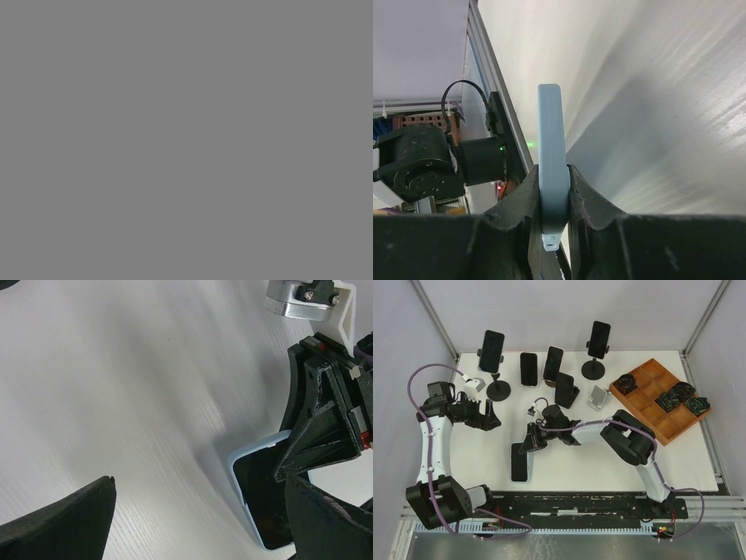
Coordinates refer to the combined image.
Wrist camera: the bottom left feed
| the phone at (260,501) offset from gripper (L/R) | right by 0.063 m |
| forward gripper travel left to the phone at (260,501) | 0.068 m |
